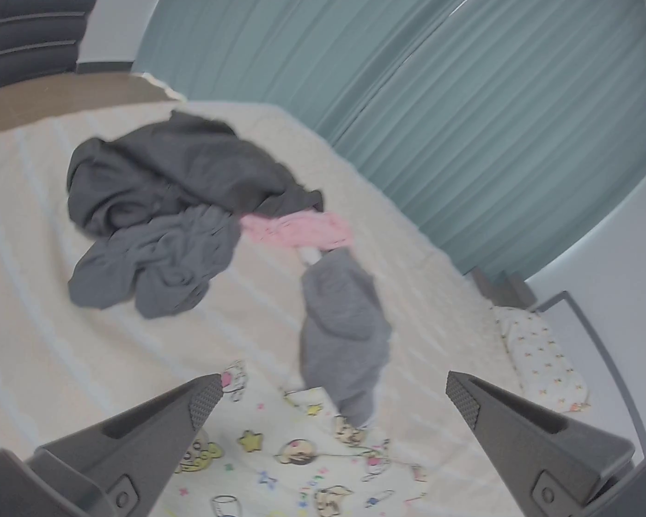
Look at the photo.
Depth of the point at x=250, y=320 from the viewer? Around 31.7 centimeters
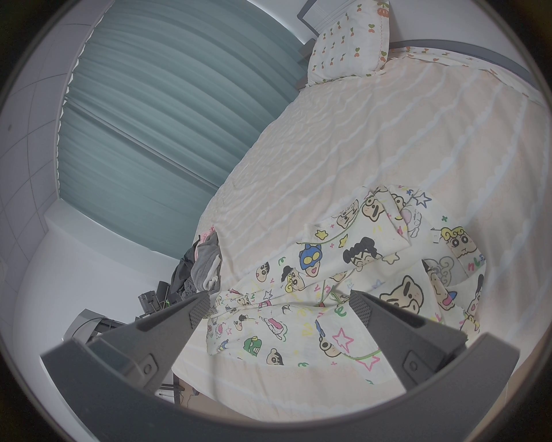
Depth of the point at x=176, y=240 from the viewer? Around 201.0 centimeters
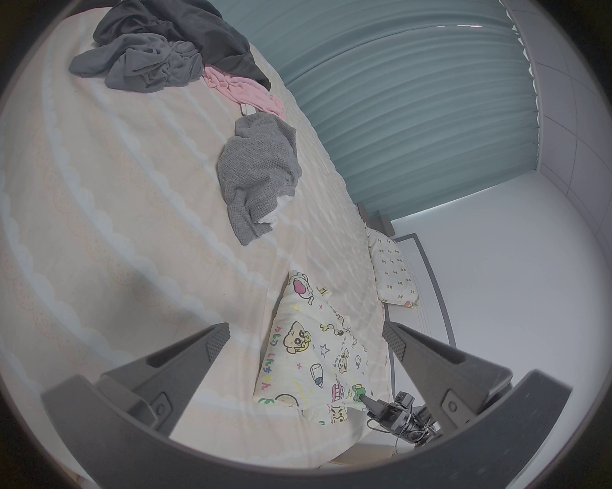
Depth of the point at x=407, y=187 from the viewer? Around 147.7 centimeters
